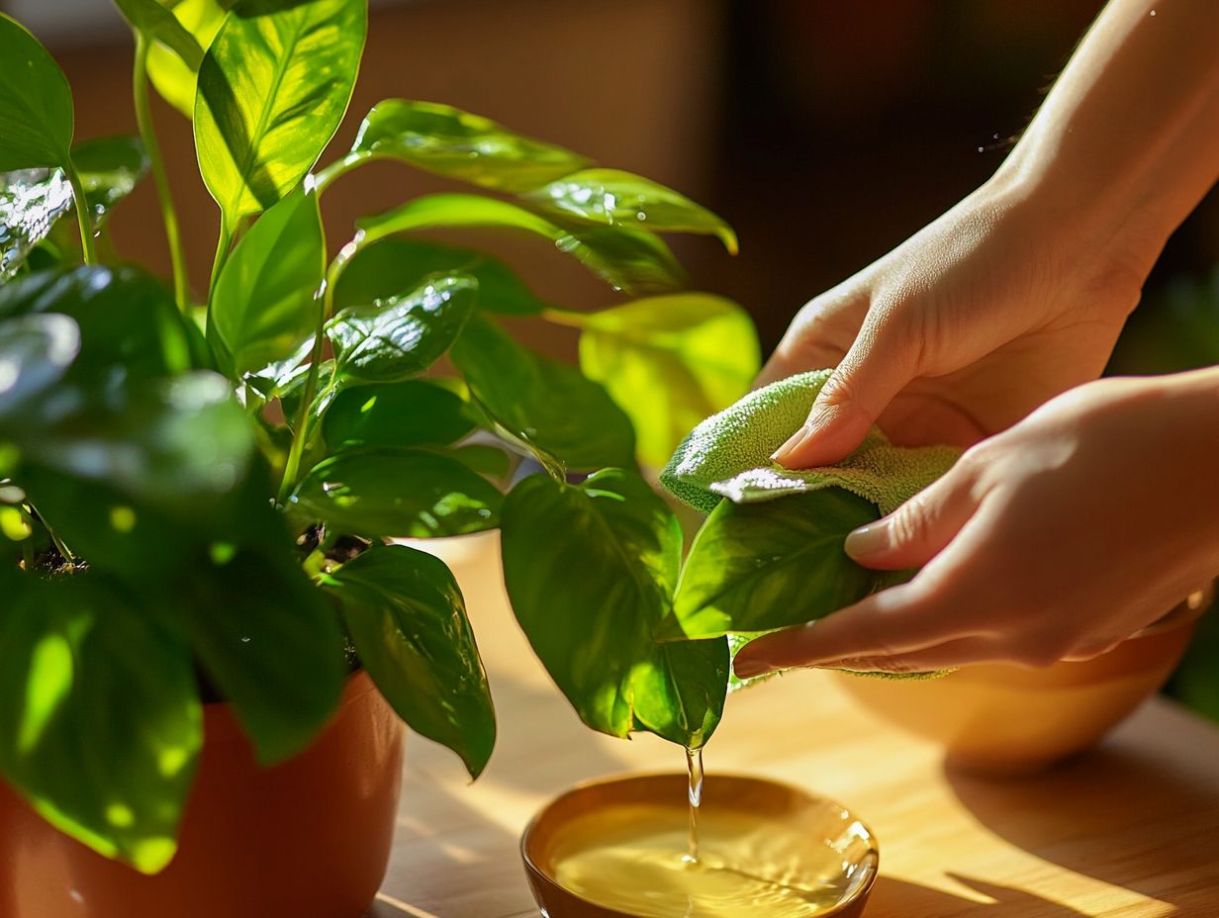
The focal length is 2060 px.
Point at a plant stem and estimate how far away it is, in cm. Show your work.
Location: (158, 172)
Edge pixels: (137, 31), (185, 311)
Apparent size = sqrt((185 - 137)^2 + (311 - 31)^2) = 284 px
Real size ≈ 9.2 cm
Distance from the camera = focal length * real size / apparent size = 2060 * 9.2 / 284 = 66.7 cm
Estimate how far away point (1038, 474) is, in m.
0.561
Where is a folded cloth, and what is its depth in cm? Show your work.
Location: (766, 430)
Edge pixels: (678, 450), (956, 460)
Apparent size = sqrt((956 - 678)^2 + (460 - 450)^2) = 278 px
Real size ≈ 8.5 cm
Distance from the camera = focal length * real size / apparent size = 2060 * 8.5 / 278 = 63.0 cm
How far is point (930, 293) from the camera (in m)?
0.666
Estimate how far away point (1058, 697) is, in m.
0.719
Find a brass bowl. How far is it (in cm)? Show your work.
Location: (1031, 697)
Edge pixels: (874, 712), (1177, 661)
Apparent size = sqrt((1177 - 874)^2 + (712 - 661)^2) = 307 px
Real size ≈ 10.9 cm
Distance from the camera = focal length * real size / apparent size = 2060 * 10.9 / 307 = 73.1 cm
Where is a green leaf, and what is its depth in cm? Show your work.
Location: (581, 242)
Edge pixels: (356, 221), (681, 267)
Apparent size = sqrt((681 - 356)^2 + (267 - 221)^2) = 328 px
Real size ≈ 10.1 cm
Distance from the camera = focal length * real size / apparent size = 2060 * 10.1 / 328 = 63.4 cm
